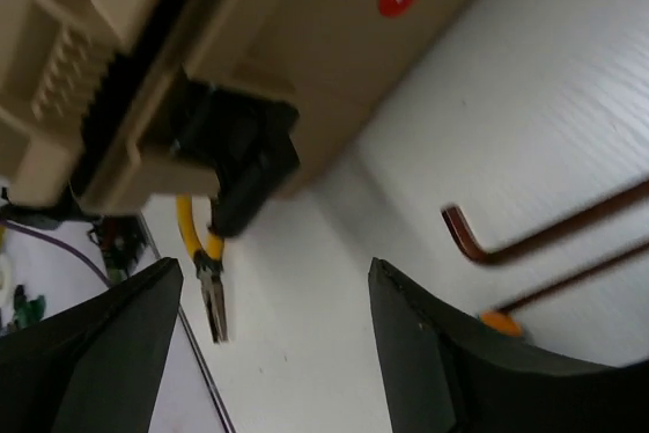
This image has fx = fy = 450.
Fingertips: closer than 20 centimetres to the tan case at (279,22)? Yes
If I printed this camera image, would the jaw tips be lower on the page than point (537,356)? No
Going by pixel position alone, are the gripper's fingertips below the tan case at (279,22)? Yes
